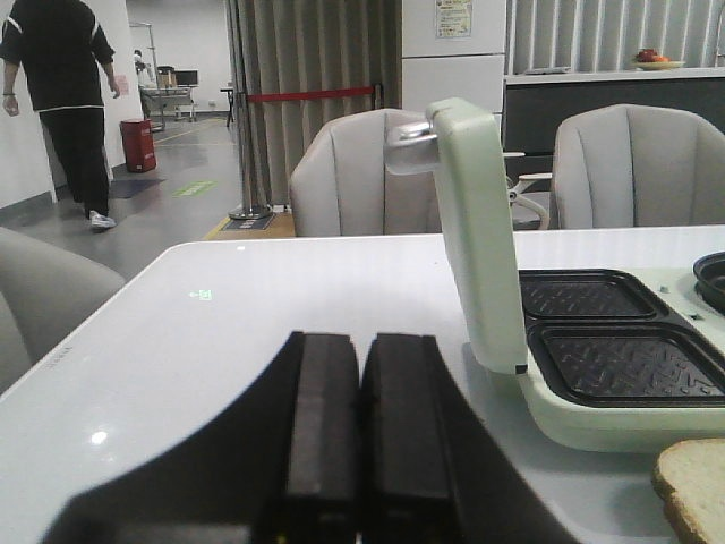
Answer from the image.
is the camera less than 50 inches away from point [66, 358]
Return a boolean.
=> True
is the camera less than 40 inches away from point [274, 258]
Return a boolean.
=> True
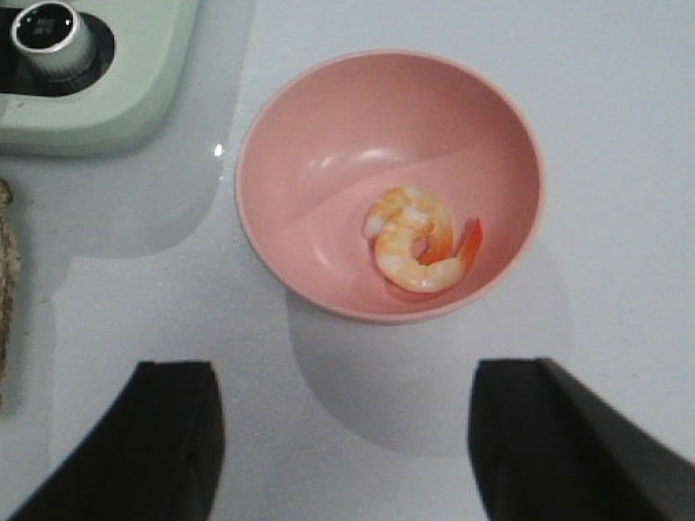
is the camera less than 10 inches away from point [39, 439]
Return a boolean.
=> False
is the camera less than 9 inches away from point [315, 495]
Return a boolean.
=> False
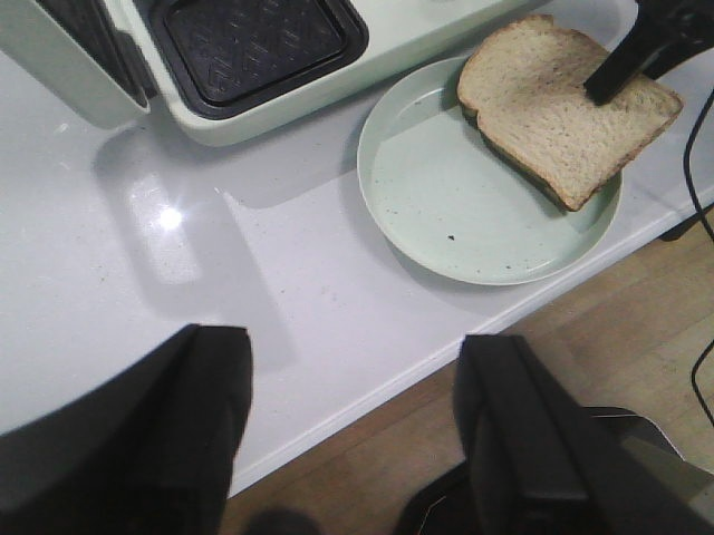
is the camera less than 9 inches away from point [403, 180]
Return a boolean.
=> False
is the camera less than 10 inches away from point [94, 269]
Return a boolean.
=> False
